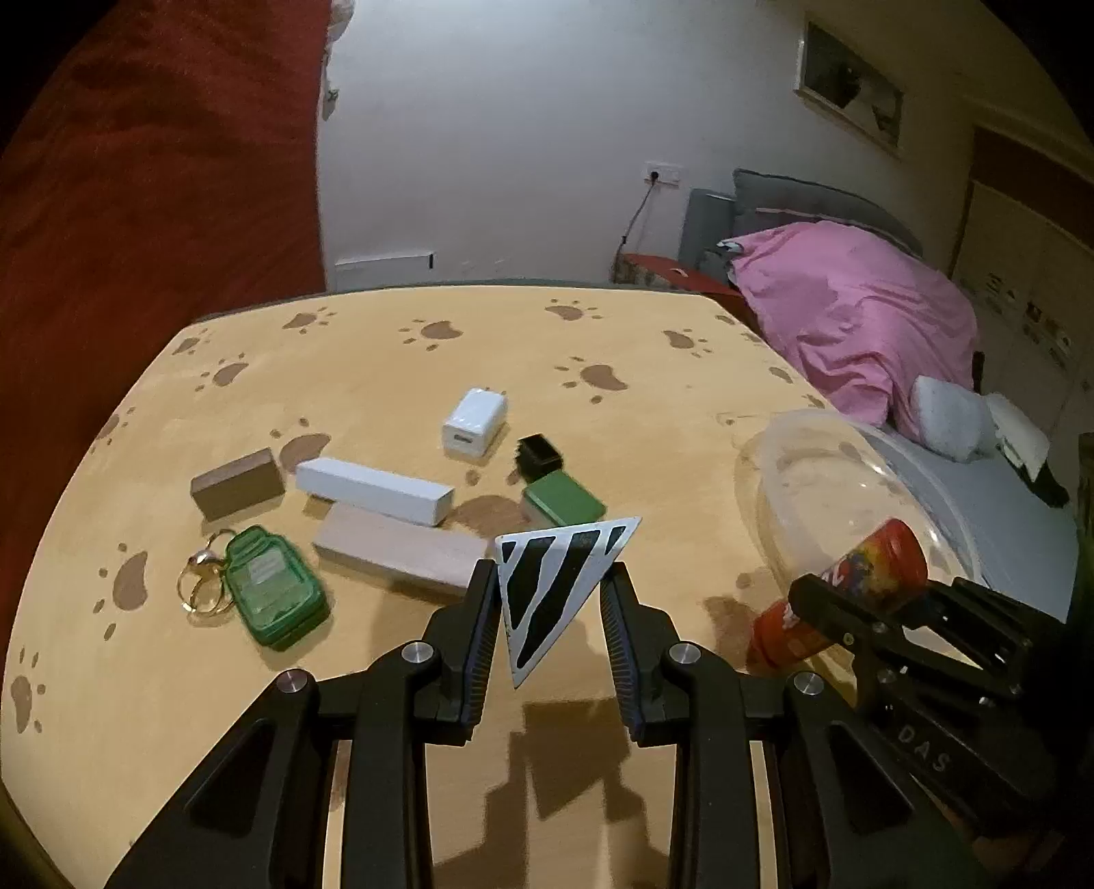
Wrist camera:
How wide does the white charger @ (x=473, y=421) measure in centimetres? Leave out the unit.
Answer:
3.2
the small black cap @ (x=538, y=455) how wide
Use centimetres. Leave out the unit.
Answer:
2.5
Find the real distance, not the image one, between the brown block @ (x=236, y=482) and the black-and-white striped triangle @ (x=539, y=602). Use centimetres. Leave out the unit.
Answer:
20.7
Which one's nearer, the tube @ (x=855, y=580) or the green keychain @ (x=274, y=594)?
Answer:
tube
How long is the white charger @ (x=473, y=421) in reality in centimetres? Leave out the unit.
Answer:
5.1
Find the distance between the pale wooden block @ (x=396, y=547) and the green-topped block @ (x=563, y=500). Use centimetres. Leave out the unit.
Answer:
9.1
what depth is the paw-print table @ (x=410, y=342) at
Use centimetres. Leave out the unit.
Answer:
36.8
